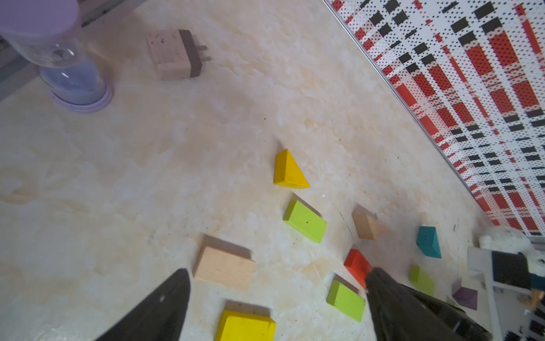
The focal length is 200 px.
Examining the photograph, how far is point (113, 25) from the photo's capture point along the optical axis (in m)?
0.208

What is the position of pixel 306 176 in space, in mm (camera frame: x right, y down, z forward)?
(52, 8, 299)

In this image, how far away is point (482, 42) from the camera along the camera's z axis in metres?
0.368

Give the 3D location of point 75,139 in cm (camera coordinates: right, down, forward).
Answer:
(-17.5, -2.6, 18.3)

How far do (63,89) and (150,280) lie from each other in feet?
0.550

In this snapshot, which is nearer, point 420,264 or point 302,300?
point 302,300

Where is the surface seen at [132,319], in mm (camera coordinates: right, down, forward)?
(-45, 45, 67)

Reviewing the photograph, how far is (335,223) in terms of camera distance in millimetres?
313

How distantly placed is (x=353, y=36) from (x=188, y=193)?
47.0 cm

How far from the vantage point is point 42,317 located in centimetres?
15.9

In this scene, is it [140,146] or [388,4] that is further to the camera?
[388,4]

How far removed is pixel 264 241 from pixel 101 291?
0.156m

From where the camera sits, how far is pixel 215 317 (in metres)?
0.216

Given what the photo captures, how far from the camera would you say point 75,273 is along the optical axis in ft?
0.561

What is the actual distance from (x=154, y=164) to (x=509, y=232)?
0.811 meters

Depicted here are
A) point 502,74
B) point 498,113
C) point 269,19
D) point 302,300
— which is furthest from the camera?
point 498,113

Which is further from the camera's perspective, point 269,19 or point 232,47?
point 269,19

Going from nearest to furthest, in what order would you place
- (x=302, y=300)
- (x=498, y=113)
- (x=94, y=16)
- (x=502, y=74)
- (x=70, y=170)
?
(x=70, y=170), (x=94, y=16), (x=302, y=300), (x=502, y=74), (x=498, y=113)

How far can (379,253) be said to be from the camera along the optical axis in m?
0.352

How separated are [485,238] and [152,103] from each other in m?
0.796

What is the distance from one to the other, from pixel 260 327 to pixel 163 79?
0.273m

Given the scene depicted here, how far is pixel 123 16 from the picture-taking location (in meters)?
0.214

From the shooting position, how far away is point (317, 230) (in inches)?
10.83
